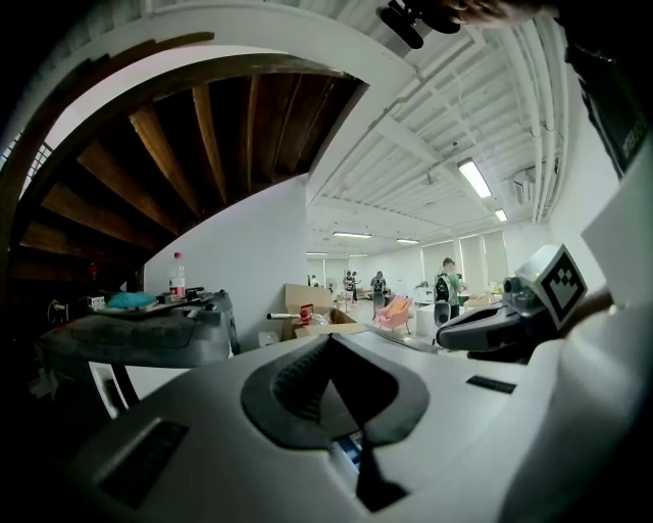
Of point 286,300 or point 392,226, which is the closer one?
point 286,300

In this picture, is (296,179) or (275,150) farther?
(296,179)

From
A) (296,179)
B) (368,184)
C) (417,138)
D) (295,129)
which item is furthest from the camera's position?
(368,184)

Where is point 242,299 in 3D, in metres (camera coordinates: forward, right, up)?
(1.412, -0.859, -0.399)

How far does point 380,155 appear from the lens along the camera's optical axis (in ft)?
5.492

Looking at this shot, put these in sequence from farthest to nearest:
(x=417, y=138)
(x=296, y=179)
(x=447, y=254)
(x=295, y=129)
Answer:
(x=447, y=254) → (x=296, y=179) → (x=417, y=138) → (x=295, y=129)

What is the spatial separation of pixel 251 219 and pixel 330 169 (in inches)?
40.58

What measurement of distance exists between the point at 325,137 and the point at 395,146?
2.810 feet

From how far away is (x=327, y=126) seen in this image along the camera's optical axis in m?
1.167

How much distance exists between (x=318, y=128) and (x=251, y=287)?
67.10 inches

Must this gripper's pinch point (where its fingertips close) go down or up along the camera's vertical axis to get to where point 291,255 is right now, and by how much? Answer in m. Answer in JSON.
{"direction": "up", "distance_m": 0.106}

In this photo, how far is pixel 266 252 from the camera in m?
1.573

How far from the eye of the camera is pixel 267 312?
5.018 feet

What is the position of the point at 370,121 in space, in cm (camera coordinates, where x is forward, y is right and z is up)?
(95.8, 35.1, 112.4)

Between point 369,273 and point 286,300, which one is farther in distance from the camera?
point 369,273

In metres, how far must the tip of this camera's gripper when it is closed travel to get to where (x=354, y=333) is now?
0.878

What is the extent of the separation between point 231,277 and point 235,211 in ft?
2.198

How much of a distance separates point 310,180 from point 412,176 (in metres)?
1.584

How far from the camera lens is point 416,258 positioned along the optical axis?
5.333 metres

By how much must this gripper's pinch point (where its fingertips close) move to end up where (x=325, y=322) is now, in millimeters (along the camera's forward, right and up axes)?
(1006, -18, -417)

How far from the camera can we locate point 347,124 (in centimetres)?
99.5

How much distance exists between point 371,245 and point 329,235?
1752mm

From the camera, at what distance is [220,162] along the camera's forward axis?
924mm

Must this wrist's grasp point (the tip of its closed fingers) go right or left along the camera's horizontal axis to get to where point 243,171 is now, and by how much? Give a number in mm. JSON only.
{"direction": "left", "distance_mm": 727}

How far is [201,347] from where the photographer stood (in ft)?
0.974

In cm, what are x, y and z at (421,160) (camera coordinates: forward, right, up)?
(165.9, 127.2, 134.2)

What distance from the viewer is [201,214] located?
1.199 metres
